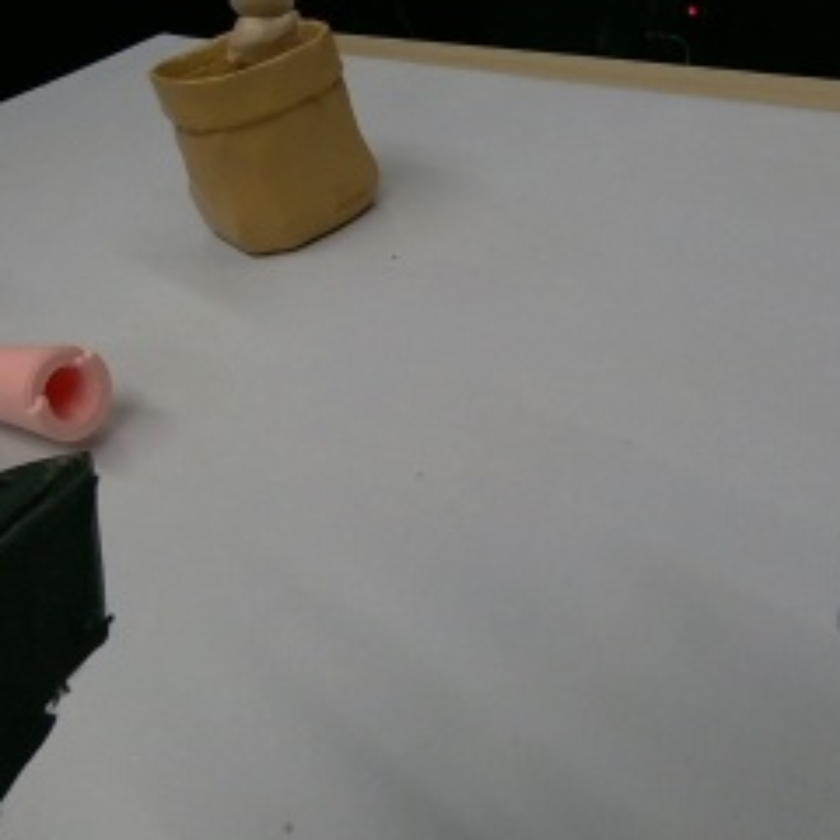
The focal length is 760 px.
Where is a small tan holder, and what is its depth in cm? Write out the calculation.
Position in the image: (278, 162)
Opposite edges: (245, 69), (307, 244)
Size in pixels = sqrt((307 - 245)^2 + (244 - 69)^2) = 186 px
Real size: about 7.4 cm
Depth = focal length * real size / size in pixels = 760 * 7.4 / 186 = 30.2 cm
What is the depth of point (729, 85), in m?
0.447
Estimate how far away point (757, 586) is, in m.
0.177
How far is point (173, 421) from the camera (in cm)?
25.9
